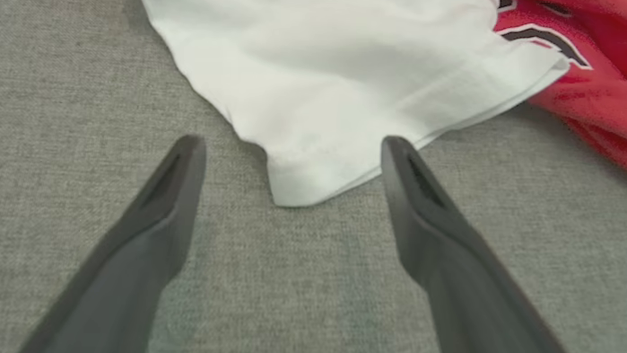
* **viewer distance to the surface at (163, 334) (mm):** 118
* **distance from the white sleeve @ (335, 58) to the surface at (501, 281) (mm):** 108
* **depth reading for the surface at (501, 281) (mm):** 71
* **which nearer the surface at (171, 209) vs the white sleeve @ (335, 58):** surface at (171, 209)
* **the surface at (561, 239) depth from viewpoint (mm):** 167
* **camera-to-surface at (551, 258) distance (mm):** 162
* **distance between the surface at (165, 125) and the surface at (561, 239) (mm):** 147
